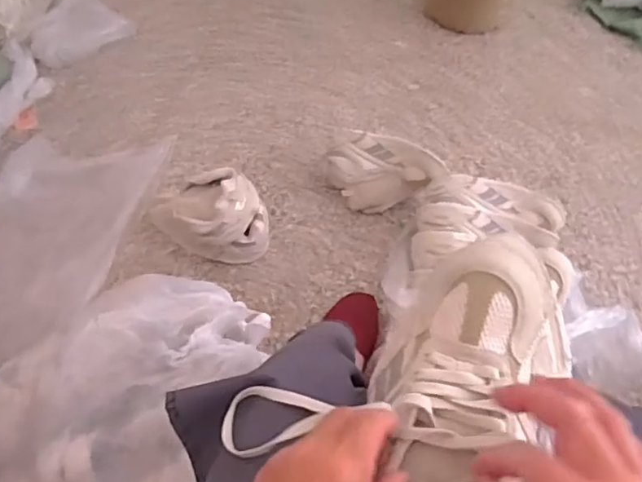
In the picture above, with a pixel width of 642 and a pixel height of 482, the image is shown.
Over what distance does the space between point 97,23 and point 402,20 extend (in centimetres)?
67.1

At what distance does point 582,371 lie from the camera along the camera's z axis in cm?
83.3

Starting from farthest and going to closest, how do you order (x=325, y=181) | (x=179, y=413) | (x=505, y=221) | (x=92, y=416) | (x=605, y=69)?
(x=605, y=69) → (x=325, y=181) → (x=505, y=221) → (x=92, y=416) → (x=179, y=413)

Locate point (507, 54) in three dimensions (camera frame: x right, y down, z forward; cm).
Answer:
(40.1, -40.2, 122.7)

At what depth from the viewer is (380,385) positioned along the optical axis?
0.42m

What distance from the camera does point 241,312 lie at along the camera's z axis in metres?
0.71

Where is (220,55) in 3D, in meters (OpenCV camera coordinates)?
(-0.222, -0.408, 1.231)

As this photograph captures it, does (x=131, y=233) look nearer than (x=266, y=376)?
No

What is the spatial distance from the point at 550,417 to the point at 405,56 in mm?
1050

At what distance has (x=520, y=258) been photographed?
39.5cm

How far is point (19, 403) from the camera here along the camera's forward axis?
68.3 centimetres

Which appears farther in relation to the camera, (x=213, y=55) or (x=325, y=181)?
(x=213, y=55)

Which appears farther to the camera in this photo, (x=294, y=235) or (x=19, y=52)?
(x=19, y=52)

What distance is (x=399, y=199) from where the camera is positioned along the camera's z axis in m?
1.00

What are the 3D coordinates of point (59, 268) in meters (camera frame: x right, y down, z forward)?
(-0.431, 0.046, 0.923)

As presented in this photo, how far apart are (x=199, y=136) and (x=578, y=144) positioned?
737mm

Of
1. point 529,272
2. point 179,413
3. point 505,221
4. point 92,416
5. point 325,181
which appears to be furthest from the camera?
point 325,181

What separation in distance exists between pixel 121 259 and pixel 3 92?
430 millimetres

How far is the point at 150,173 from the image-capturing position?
1032mm

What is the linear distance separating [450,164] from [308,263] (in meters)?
0.34

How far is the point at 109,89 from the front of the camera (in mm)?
1145

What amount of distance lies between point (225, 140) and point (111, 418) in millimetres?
616

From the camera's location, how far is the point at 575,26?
4.230 feet
